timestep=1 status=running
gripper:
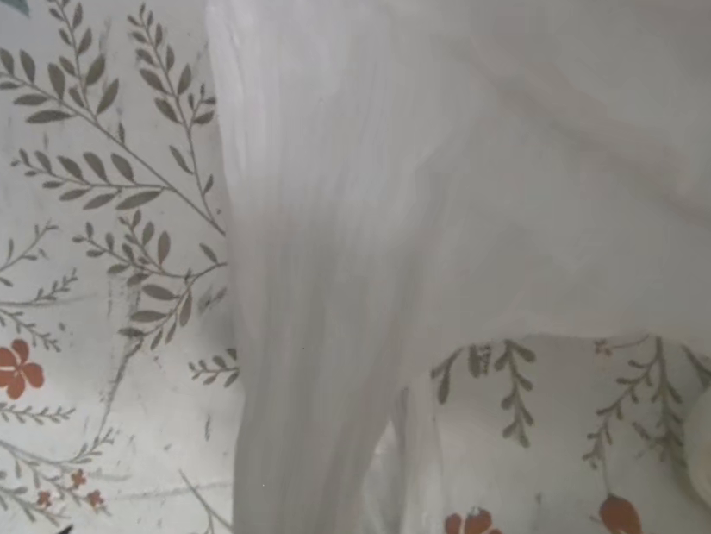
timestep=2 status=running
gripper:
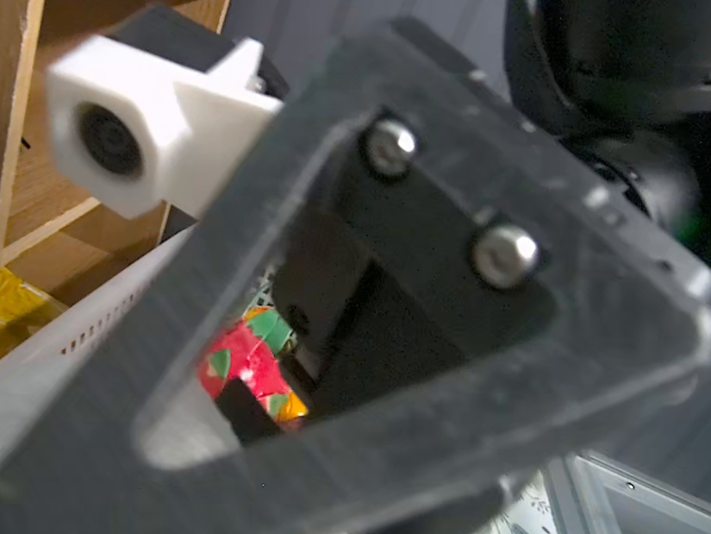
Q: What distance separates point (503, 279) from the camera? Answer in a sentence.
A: I'd say 0.077 m.
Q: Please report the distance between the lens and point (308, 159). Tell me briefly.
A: Approximately 0.077 m.
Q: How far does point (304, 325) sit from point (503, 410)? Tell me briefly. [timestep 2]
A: 0.073 m
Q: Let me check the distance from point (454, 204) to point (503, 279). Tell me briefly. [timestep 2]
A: 0.011 m or so.
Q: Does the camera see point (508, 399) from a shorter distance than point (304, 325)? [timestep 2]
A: yes
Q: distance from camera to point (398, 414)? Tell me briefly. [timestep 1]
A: Approximately 0.153 m.
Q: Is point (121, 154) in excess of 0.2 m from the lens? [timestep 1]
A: no
